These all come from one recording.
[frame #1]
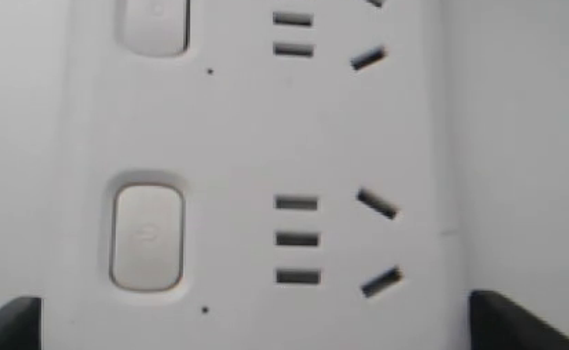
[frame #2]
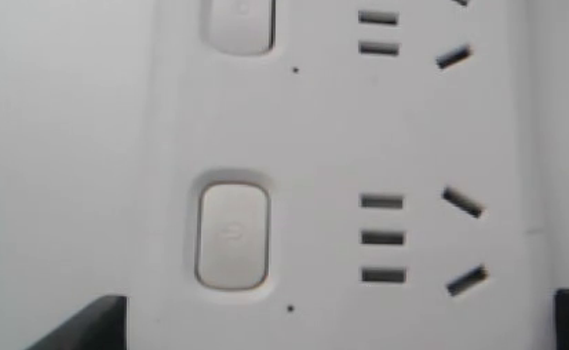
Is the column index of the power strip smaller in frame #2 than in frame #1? No
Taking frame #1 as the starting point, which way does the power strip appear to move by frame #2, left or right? Right
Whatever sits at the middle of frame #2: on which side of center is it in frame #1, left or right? Left
